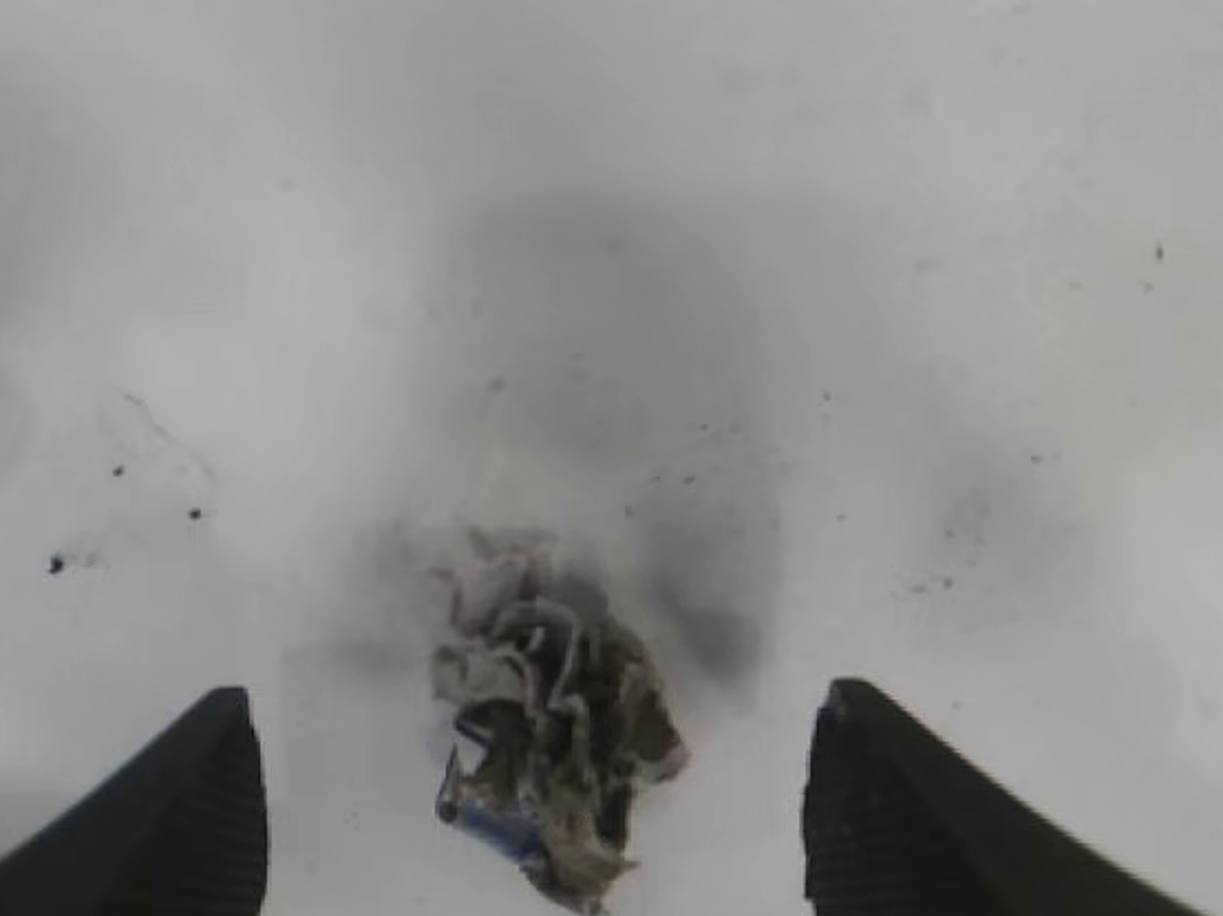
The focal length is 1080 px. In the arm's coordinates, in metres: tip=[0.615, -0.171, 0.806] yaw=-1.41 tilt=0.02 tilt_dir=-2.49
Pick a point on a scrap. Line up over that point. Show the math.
Scrap: pixel (546, 742)
Where the gripper would land: (530, 714)
Error right in the image: about 0.002 m
Error up in the image: about -0.002 m
Image right, in the arm's axes = (cos(yaw), sin(yaw)) = (cos(-1.41), sin(-1.41)) = (0.160, -0.987)
Image up, in the arm's axes = (-sin(yaw), cos(yaw)) = (0.987, 0.160)
Move = error right * image right + error up * image up = 0.002 * (0.160, -0.987) + (-0.002) * (0.987, 0.160) = (-0.002, -0.002) m
Target = tip + move = (0.615, -0.171) + (-0.002, -0.002) = (0.613, -0.173) m
Distance to move = sqrt((-0.002)^2 + (-0.002)^2) = 0.003 m
Lined up already (within 0.02 m)? 0.003 < 0.02, so yes
